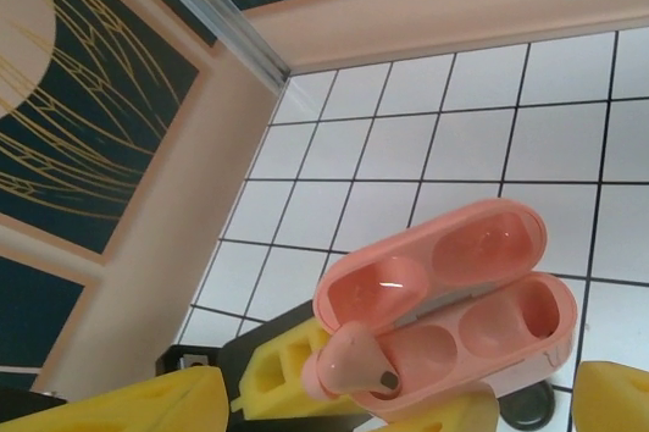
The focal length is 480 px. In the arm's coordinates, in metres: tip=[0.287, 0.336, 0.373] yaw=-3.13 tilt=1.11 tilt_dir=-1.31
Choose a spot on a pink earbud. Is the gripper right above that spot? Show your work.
Pink earbud: pixel (351, 364)
Going straight down, the gripper lands at: (457, 416)
Offset right in the picture ≈ -0.015 m
Offset up in the picture ≈ 0.009 m
Picture right, in the arm's axes = (cos(yaw), sin(yaw)) = (cos(-3.13), sin(-3.13)) = (-1.000, -0.012)
Picture up, in the arm's axes = (-sin(yaw), cos(yaw)) = (0.012, -1.000)
Move = offset right * picture right + offset up * picture up = -0.015 * (-1.000, -0.012) + 0.009 * (0.012, -1.000) = (0.015, -0.009) m
New position = tip + move = (0.287, 0.336) + (0.015, -0.009) = (0.302, 0.327) m
Length of the move = sqrt(0.015^2 + (-0.009)^2) = 0.017 m
Lined up (within 0.02 m)? 0.017 < 0.02, so yes
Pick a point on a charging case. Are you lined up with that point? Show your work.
Charging case: pixel (492, 310)
Going straight down, the gripper lands at: (457, 416)
Offset right in the picture ≈ 0.013 m
Offset up in the picture ≈ 0.024 m
Picture right, in the arm's axes = (cos(yaw), sin(yaw)) = (cos(-3.13), sin(-3.13)) = (-1.000, -0.012)
Picture up, in the arm's axes = (-sin(yaw), cos(yaw)) = (0.012, -1.000)
Move = offset right * picture right + offset up * picture up = 0.013 * (-1.000, -0.012) + 0.024 * (0.012, -1.000) = (-0.013, -0.024) m
New position = tip + move = (0.287, 0.336) + (-0.013, -0.024) = (0.274, 0.312) m
Length of the move = sqrt((-0.013)^2 + (-0.024)^2) = 0.027 m
Lined up (within 0.02 m)? 0.027 >= 0.02, so no
